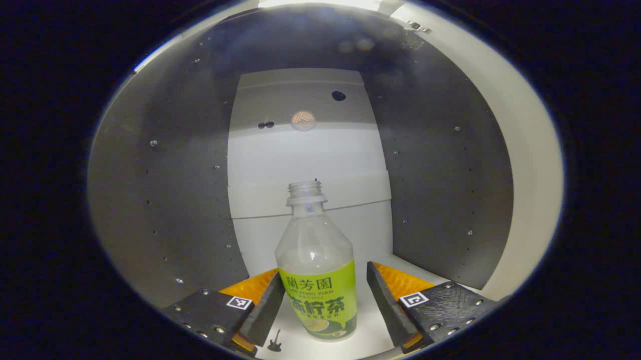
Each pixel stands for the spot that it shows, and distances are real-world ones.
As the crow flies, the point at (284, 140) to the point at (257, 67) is 0.316 meters.
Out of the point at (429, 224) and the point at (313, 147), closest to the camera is the point at (429, 224).
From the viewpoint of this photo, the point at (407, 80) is 0.226 meters away.
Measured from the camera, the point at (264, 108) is 0.362 meters away.
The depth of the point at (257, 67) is 0.350 meters.
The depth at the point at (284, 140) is 0.366 meters.
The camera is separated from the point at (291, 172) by 0.362 meters.
